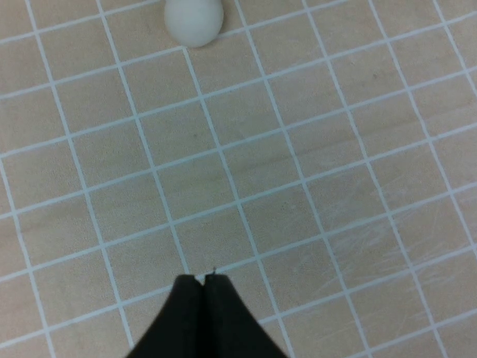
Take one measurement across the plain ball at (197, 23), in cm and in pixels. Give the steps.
Real span ~ 3.8 cm
Endpoints: (165, 23), (222, 23)
Span in the image = 222 - 165 = 57 px
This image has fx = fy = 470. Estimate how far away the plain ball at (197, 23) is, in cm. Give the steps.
Distance = focal length * real span / span in the image = 470 * 3.8 / 57 = 31.3 cm
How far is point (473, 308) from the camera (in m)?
0.315
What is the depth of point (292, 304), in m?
0.307
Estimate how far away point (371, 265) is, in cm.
31.5
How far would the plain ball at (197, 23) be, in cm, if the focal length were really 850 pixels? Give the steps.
Distance = focal length * real span / span in the image = 850 * 3.8 / 57 = 56.7 cm
